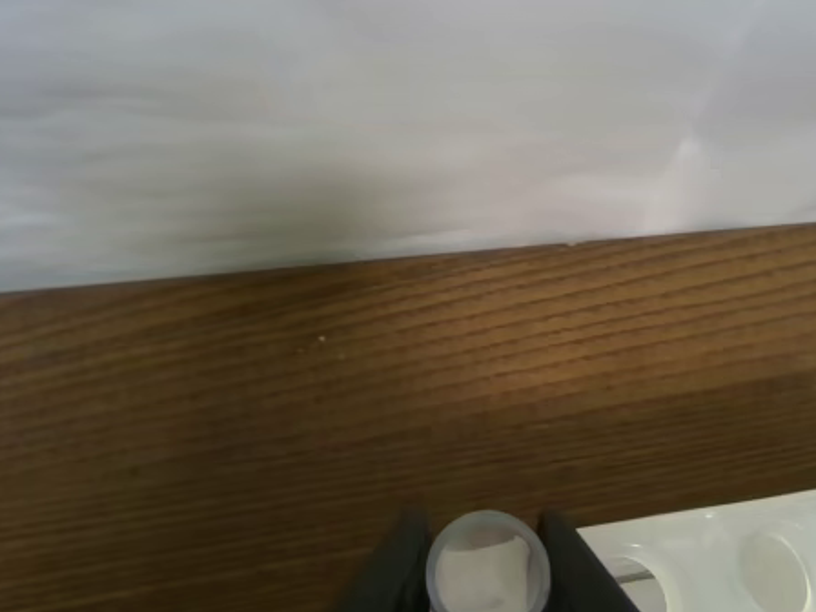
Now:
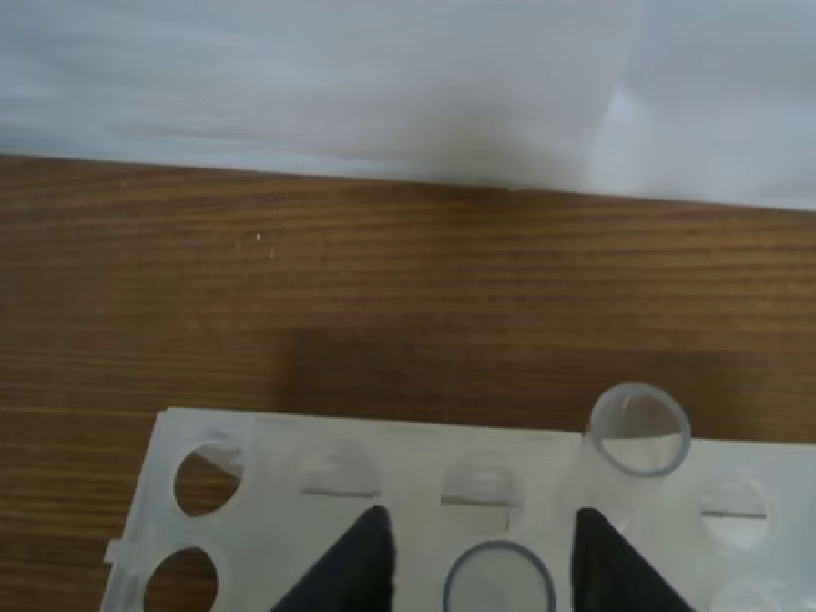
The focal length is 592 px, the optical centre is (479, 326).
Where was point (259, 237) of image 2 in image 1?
[322, 339]
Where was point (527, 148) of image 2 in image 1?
[590, 201]
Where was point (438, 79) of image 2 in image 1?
[512, 145]
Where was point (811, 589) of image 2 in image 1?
out of view
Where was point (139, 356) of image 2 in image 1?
[223, 501]
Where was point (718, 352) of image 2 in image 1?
[815, 370]
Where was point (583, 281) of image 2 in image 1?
[669, 324]
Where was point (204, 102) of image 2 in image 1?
[247, 203]
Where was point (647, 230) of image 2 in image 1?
[709, 262]
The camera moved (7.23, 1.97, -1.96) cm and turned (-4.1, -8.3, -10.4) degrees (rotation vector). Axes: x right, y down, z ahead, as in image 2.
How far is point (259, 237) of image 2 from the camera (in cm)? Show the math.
In image 1: (322, 339)
Lens distortion: small
Without the rotation = (322, 339) rotated by (4.1, 8.3, 10.4) degrees = (414, 277)
Shift in x = 414 − 259 = 155 px
Pixels from centre = 414 − 479 = -65 px
Depth = (focal length × move right − pixels from centre × move ahead) / shift = (592 × 7.23 − (-65) × (-1.96)) / 155 = (4280.16 − 127.4) / 155 = 4152.76 / 155 = 26.8 cm
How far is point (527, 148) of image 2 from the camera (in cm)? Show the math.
In image 1: (590, 201)
Lens distortion: small
Without the rotation = (590, 201) rotated by (4.1, 8.3, 10.4) degrees = (711, 182)
Shift in x = 711 − 527 = 184 px
Pixels from centre = 711 − 479 = 232 px
Depth = (focal length × move right − pixels from centre × move ahead) / shift = (592 × 7.23 − 232 × (-1.96)) / 184 = (4280.16 − (-454.72)) / 184 = 4734.88 / 184 = 25.7 cm
